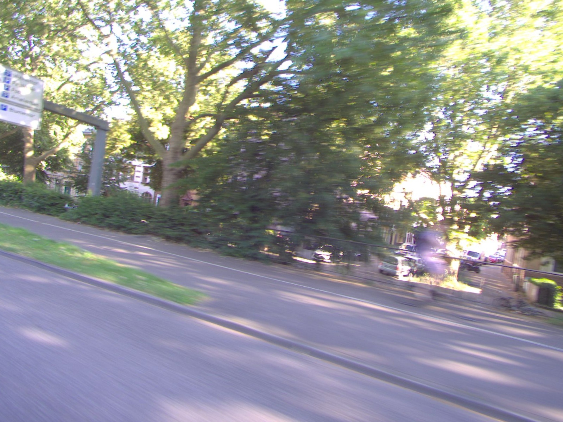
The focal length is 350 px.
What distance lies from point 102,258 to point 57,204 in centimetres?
1206

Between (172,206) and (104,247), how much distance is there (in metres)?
3.91

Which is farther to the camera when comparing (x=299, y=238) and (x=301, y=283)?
(x=299, y=238)

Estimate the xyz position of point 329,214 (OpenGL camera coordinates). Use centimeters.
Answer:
(134, -10, -979)

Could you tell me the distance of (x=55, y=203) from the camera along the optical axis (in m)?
17.6

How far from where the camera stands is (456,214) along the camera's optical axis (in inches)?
912

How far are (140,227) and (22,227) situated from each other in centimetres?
389

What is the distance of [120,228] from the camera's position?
46.7 ft

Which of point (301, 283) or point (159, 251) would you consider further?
point (159, 251)

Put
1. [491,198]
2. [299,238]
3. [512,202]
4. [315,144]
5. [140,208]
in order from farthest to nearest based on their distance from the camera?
1. [491,198]
2. [512,202]
3. [140,208]
4. [315,144]
5. [299,238]

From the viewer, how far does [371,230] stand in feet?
34.2

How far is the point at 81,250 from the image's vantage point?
27.6ft

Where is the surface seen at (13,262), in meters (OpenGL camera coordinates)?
(-5.62, -1.04, -7.30)

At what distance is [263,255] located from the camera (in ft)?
34.2

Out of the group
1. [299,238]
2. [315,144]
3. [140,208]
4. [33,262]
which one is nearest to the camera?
[33,262]

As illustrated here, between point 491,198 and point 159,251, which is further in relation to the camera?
point 491,198

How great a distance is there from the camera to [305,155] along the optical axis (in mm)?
8776

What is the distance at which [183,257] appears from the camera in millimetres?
9622

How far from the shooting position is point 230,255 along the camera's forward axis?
11014 millimetres

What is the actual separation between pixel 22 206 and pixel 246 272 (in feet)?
55.0

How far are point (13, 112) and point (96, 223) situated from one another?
474 cm

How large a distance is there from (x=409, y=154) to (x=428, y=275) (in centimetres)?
545

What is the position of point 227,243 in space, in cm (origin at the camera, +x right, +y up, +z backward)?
(-175, -101, -1131)
